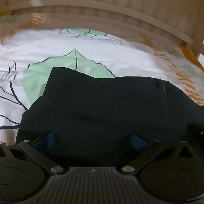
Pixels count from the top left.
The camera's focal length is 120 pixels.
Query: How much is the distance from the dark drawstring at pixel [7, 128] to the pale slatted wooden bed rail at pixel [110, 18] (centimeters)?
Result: Just about 95.0 centimeters.
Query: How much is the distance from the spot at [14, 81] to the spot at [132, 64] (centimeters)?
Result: Just about 32.0 centimeters.
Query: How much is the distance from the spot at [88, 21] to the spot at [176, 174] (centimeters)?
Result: Just about 91.0 centimeters.
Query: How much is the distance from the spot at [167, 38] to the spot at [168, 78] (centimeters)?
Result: Just about 76.6 centimeters.
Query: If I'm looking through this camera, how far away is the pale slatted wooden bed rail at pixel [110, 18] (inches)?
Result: Close to 30.2 inches.
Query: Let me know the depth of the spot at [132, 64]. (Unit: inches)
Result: Its depth is about 14.0 inches.
